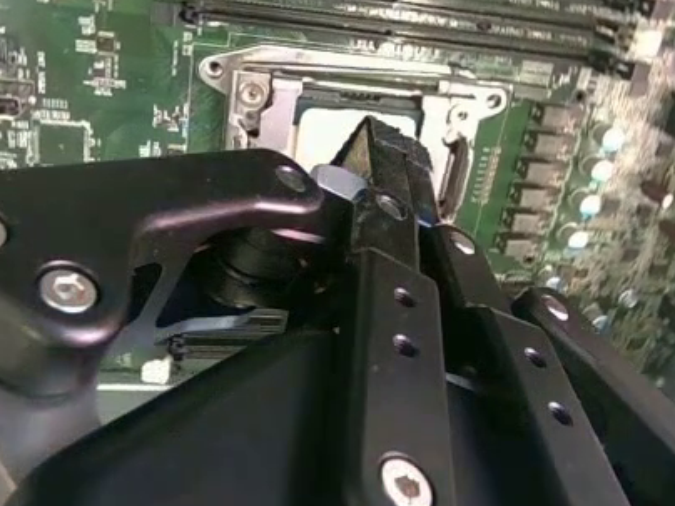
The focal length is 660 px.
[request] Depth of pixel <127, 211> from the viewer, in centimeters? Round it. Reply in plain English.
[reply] The distance between the lens and pixel <127, 211> is 9 cm.
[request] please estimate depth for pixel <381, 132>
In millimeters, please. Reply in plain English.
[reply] The distance from the camera to pixel <381, 132> is 162 mm.
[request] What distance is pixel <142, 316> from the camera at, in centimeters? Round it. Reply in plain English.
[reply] The range from the camera to pixel <142, 316> is 10 cm.
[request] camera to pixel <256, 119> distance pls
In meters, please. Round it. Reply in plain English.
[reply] From the lens, pixel <256, 119> is about 0.21 m away.
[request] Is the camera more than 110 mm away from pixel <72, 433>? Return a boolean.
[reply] False
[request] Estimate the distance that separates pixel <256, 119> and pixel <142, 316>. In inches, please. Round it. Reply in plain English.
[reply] The direct distance between pixel <256, 119> and pixel <142, 316> works out to 5 in.
